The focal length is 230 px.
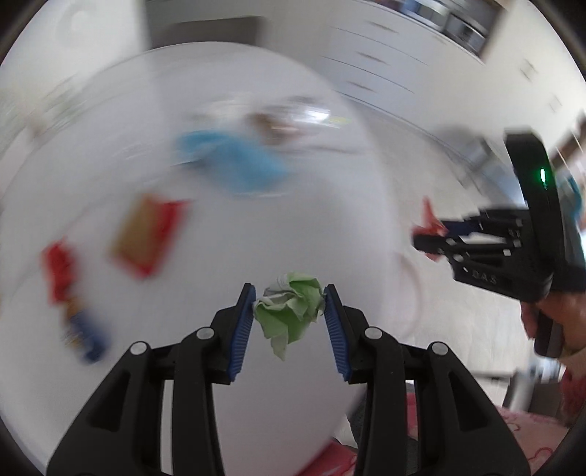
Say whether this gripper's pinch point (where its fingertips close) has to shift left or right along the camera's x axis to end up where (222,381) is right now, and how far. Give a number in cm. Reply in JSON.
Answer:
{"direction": "left", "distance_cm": 2.2}

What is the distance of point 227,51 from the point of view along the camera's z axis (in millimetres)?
452

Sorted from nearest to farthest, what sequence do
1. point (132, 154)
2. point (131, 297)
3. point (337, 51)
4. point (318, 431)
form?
1. point (318, 431)
2. point (131, 297)
3. point (132, 154)
4. point (337, 51)

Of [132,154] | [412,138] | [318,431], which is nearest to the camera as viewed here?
[318,431]

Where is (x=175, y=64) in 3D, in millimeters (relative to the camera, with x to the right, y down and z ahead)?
(-303, -465, 411)

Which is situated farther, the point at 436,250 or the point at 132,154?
the point at 132,154

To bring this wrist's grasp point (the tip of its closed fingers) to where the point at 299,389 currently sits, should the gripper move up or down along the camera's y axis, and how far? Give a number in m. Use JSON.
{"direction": "down", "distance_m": 0.109}

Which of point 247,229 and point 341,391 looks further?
point 247,229

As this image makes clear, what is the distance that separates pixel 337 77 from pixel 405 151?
856 mm

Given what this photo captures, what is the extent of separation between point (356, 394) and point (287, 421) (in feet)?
0.242

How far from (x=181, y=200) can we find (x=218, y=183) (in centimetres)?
5.0

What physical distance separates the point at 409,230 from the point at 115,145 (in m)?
1.346

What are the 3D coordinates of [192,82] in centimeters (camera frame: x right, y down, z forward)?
(-20.8, -33.3, 36.5)

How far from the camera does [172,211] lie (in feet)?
0.750

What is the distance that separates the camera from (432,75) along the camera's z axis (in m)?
1.160

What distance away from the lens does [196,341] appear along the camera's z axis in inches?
2.71

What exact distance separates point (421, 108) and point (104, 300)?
2226 millimetres

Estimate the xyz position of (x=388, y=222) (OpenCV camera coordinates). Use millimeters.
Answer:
(125, -20, 266)

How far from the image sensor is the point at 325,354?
0.645ft

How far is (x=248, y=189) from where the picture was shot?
0.858ft

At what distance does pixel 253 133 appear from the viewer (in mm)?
305

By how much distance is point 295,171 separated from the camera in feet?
0.924

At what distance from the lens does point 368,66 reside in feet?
4.409

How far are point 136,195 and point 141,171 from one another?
4.2cm

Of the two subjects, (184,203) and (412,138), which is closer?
(184,203)

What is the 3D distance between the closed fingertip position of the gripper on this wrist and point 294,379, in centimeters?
11.2

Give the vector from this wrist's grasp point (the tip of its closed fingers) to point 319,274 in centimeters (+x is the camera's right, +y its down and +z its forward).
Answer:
(3.1, 0.3, 9.9)
